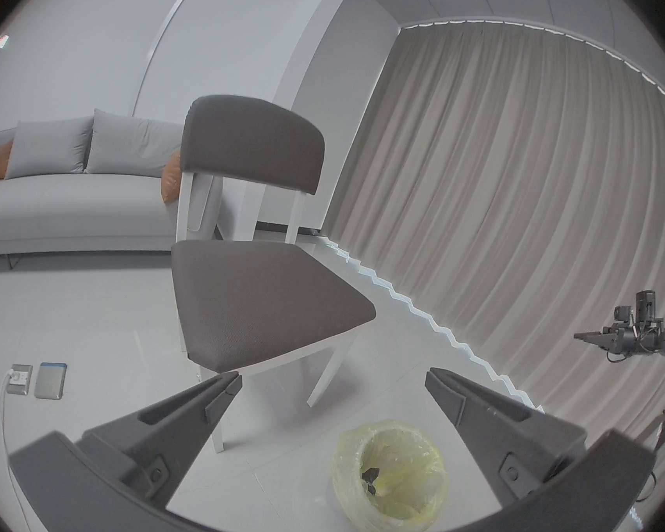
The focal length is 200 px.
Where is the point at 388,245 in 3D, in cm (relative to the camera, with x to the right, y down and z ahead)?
(50.9, -18.5, 180.4)

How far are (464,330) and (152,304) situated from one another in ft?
6.104

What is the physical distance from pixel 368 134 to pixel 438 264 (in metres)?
1.509

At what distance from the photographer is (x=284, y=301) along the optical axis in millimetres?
347

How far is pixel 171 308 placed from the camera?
0.718m

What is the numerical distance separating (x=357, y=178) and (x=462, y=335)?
1758 mm

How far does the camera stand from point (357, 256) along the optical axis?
80.10 inches

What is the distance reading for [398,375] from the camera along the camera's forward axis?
863 mm

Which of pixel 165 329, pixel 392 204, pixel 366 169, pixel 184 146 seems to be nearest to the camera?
pixel 184 146

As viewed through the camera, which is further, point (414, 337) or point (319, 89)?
point (319, 89)

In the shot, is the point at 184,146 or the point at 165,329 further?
the point at 165,329

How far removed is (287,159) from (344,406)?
32.23 inches

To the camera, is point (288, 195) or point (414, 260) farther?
point (288, 195)

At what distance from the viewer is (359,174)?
79.94 inches

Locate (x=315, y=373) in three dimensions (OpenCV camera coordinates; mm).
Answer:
(-65, 422, 732)

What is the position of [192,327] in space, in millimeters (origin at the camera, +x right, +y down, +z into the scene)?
(-186, 80, 228)

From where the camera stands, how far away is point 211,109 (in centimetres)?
32.9

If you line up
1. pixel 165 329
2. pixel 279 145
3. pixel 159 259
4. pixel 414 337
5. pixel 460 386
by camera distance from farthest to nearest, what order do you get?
pixel 414 337, pixel 159 259, pixel 165 329, pixel 279 145, pixel 460 386

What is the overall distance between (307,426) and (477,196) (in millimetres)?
1648

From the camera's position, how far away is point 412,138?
5.293 ft

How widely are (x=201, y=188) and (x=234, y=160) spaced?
0.582 meters

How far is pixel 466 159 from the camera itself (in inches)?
50.23

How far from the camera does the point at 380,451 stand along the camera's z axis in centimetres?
39.1
